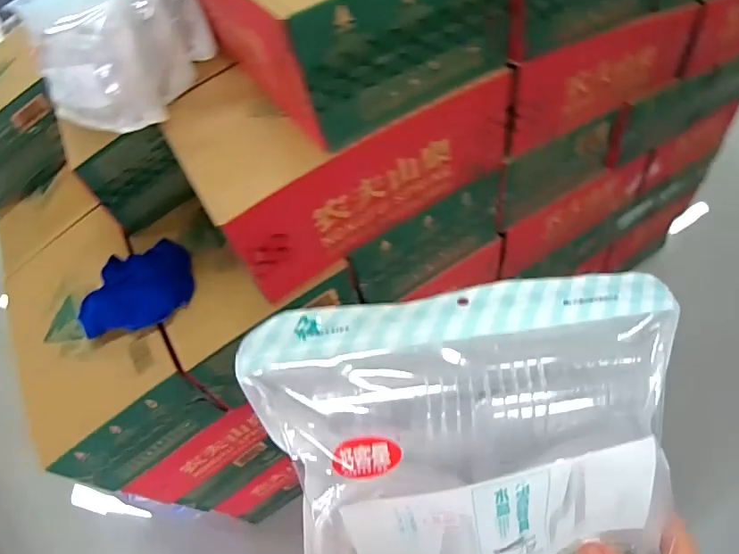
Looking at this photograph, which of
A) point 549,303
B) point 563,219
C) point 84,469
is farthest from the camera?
point 563,219

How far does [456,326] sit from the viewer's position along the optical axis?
324 mm

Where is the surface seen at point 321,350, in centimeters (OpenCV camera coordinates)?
(-2.9, 4.3, 32.4)

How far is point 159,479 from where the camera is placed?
0.837 metres

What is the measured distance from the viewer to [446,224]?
82.8 cm

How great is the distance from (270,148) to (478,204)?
0.355m

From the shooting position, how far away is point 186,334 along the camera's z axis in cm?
71.8

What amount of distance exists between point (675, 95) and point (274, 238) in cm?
77.8

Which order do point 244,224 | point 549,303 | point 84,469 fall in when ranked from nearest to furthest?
point 549,303, point 244,224, point 84,469

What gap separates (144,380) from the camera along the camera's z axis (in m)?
0.697

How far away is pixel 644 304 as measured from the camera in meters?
0.324

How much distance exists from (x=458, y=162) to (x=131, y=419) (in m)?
0.567

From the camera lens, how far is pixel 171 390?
0.719 meters

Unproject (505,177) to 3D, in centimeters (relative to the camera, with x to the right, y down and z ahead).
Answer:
(20.2, -15.5, 80.9)

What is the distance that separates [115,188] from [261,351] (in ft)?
1.747

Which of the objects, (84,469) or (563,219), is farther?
(563,219)

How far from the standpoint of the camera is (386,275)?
81.6cm

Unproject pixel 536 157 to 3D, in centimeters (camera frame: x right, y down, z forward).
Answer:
(25.2, -19.1, 81.1)

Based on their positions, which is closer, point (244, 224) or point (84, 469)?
point (244, 224)

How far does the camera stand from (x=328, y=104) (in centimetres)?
53.5

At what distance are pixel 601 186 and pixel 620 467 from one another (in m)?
0.837

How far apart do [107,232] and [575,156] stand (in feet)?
2.532
